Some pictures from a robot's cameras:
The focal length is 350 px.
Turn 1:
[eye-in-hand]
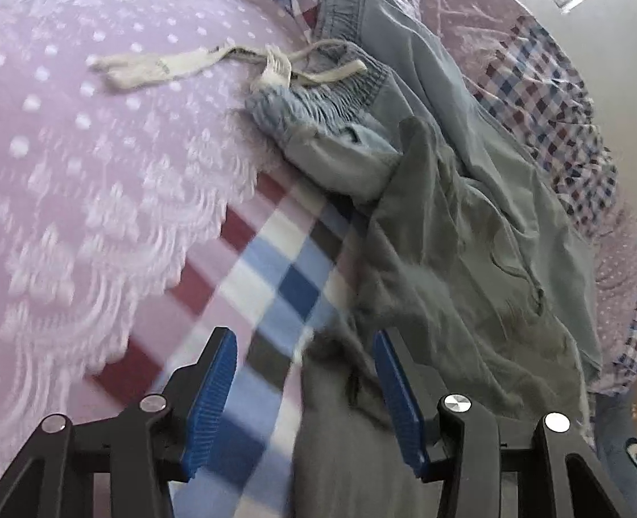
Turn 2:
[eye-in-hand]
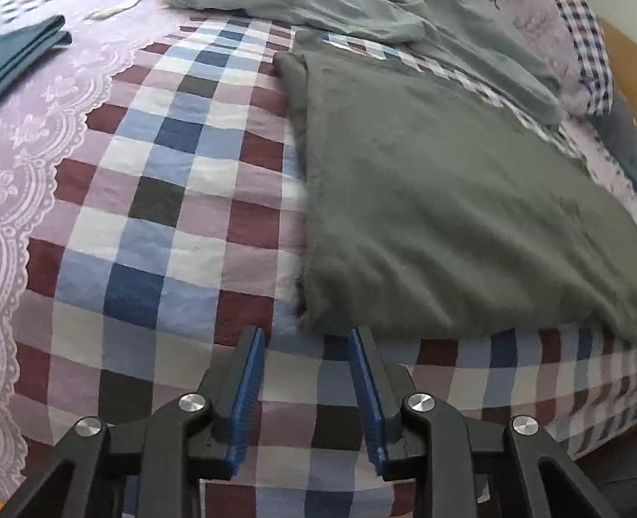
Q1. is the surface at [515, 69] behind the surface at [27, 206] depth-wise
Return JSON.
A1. {"result": true}

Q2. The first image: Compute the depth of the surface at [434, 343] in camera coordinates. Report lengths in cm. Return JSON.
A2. {"result_cm": 20.7}

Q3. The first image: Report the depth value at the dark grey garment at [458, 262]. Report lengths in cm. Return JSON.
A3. {"result_cm": 29.5}

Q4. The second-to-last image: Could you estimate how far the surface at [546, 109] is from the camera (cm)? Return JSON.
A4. {"result_cm": 56.7}

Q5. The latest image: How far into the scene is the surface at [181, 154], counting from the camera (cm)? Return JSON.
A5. {"result_cm": 17.1}

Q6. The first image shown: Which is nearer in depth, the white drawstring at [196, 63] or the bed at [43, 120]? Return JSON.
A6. {"result": "bed"}

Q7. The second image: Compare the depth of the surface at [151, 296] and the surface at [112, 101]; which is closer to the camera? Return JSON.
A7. {"result": "surface at [151, 296]"}

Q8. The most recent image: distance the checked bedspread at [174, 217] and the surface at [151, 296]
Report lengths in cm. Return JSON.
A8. {"result_cm": 4.0}

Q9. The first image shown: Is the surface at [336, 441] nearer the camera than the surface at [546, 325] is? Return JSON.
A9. {"result": true}

